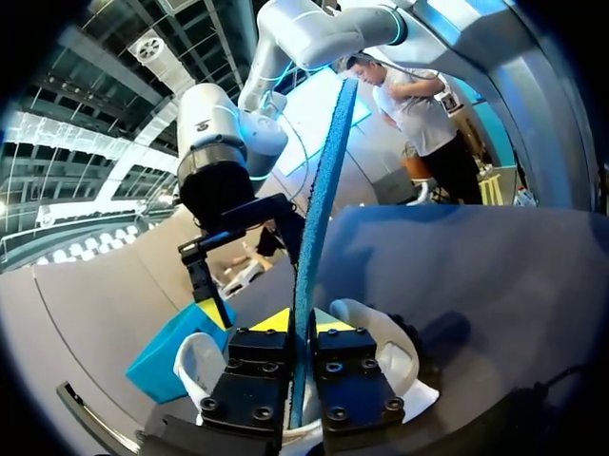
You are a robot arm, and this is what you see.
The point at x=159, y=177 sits 19ft from the camera.
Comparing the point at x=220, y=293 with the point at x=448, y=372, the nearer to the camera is the point at x=448, y=372.
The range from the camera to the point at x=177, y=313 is 6ft.
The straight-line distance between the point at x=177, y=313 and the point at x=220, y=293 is 3ft.
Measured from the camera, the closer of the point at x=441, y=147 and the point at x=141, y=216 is the point at x=441, y=147.
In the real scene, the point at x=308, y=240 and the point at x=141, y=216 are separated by 27ft, point to point.
